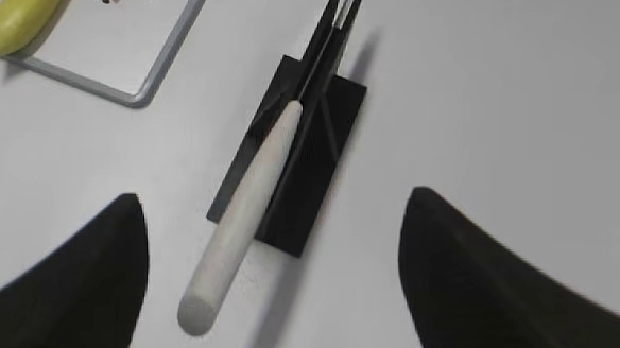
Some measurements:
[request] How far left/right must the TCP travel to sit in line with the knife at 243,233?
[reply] Left: 0.6 inches
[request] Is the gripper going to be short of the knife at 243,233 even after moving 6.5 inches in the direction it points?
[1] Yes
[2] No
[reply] [2]
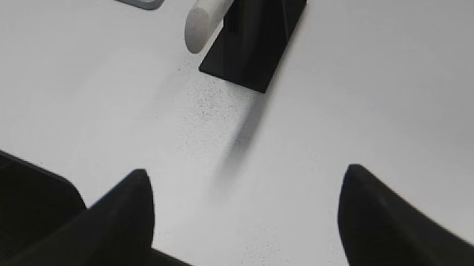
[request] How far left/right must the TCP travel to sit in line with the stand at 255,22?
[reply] Right: 0.5 inches
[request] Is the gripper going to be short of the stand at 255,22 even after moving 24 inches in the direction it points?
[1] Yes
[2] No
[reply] [2]
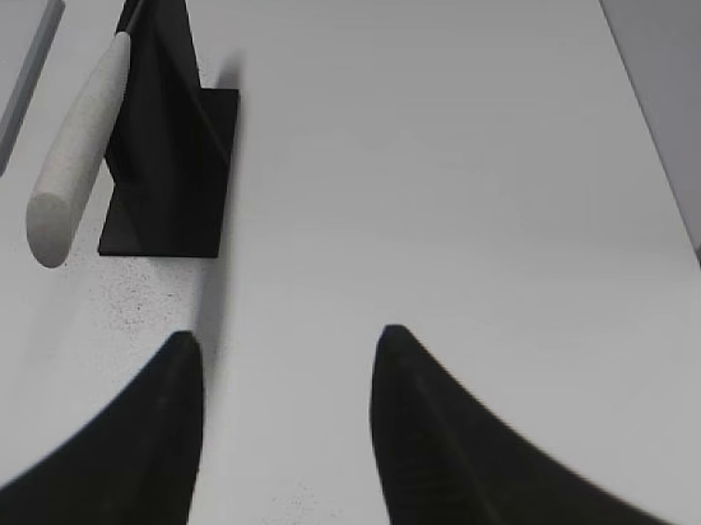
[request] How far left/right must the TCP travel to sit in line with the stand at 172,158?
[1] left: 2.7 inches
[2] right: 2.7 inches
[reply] [1]
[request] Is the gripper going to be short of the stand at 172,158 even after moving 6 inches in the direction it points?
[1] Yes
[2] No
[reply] [1]
